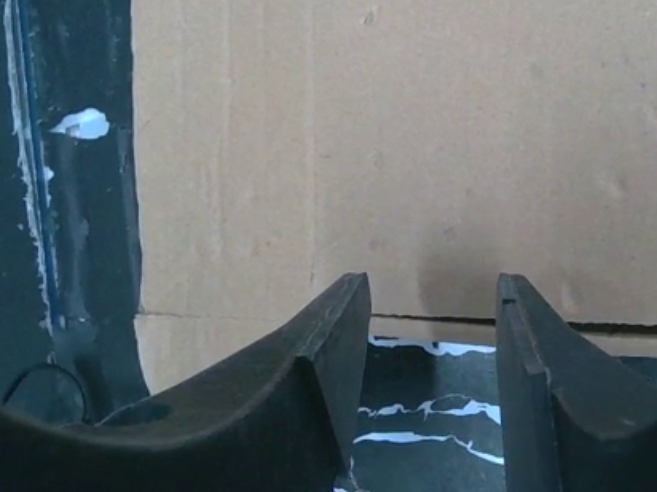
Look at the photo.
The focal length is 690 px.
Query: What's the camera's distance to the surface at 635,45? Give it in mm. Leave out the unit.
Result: 145
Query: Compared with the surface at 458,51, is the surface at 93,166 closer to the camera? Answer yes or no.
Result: No.
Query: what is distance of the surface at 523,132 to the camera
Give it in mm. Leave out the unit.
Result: 159
